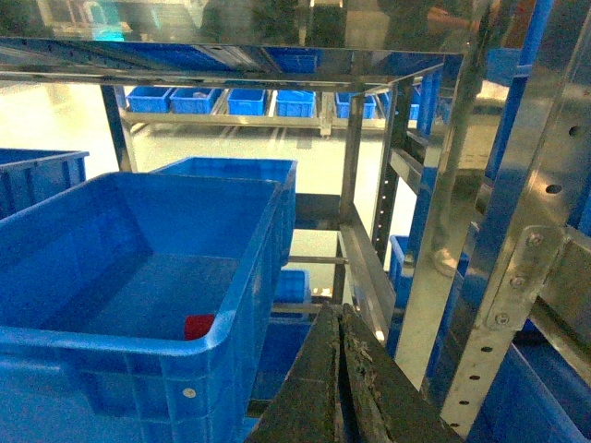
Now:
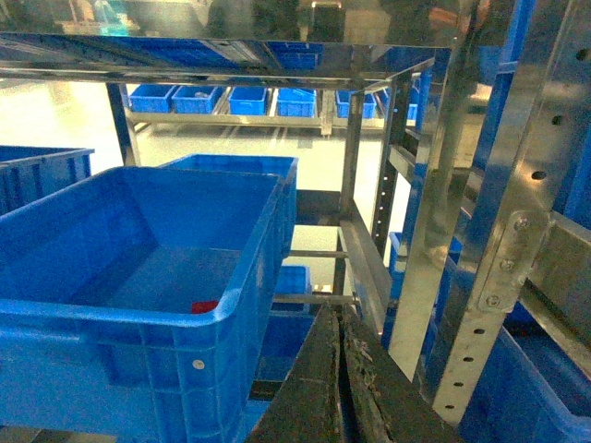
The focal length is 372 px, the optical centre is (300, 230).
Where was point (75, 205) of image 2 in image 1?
[65, 213]
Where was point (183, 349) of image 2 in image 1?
[172, 378]
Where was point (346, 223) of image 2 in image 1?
[346, 228]
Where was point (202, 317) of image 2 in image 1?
[193, 344]
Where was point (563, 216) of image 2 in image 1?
[578, 231]
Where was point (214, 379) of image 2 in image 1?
[207, 408]
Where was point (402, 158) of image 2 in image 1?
[403, 162]
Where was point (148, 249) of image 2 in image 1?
[142, 257]
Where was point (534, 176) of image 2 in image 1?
[548, 190]
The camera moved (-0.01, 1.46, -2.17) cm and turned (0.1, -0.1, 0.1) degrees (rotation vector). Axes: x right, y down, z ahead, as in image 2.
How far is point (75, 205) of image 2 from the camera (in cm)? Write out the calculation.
Match in image 1: (65, 213)
Lens distortion: small
Without the rotation = (65, 213) rotated by (-0.1, 0.1, -0.1) degrees = (66, 214)
Parallax in x = 66 - 75 = -9 px, too small to triangulate
Depth: about 57.5 cm
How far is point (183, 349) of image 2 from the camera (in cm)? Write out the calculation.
Match in image 1: (172, 378)
Lens distortion: small
Without the rotation = (172, 378) rotated by (-0.1, 0.1, -0.1) degrees = (173, 379)
Parallax in y = 379 - 349 = 30 px
Pixels from centre = 379 - 230 = 149 px
Depth = (focal length * move down - pixels from centre * move ahead) / parallax = (372 * 1.46 - 149 * (-2.17)) / 30 = (543.12 - (-323.33)) / 30 = 866.45 / 30 = 28.9 cm
